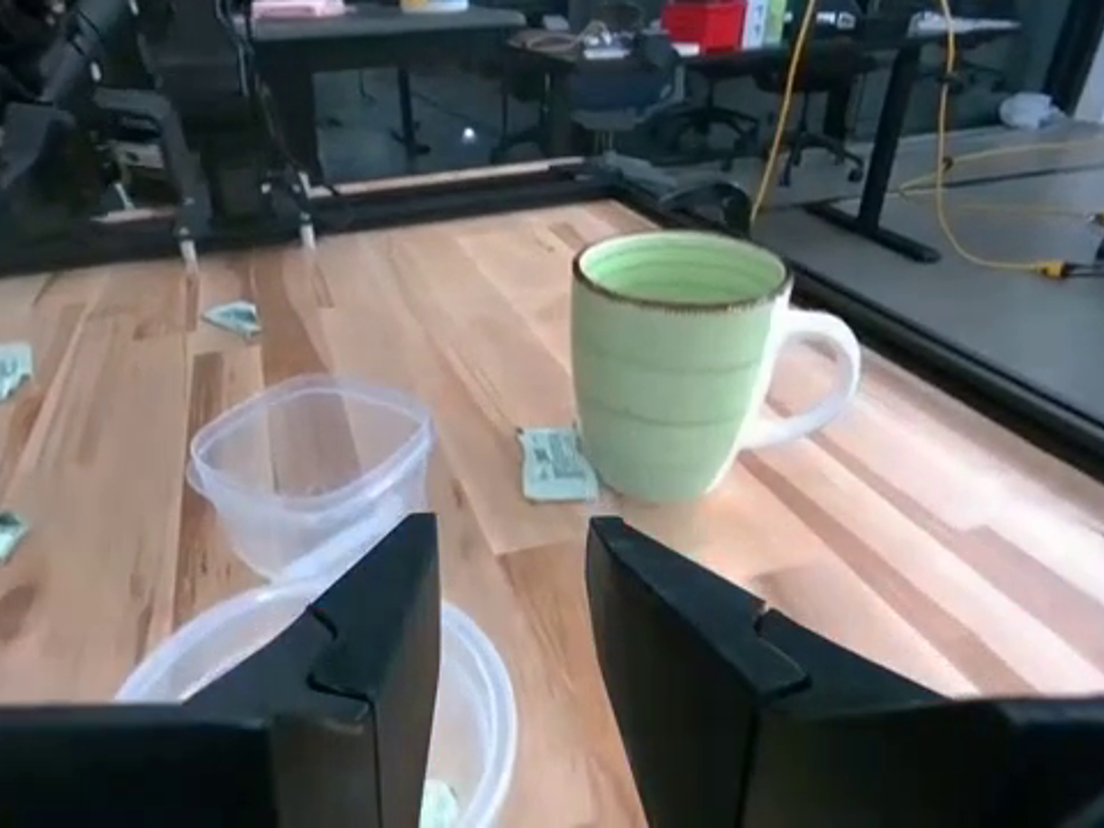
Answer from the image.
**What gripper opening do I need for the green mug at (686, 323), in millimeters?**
116 millimeters

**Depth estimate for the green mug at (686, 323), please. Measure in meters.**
0.275 meters

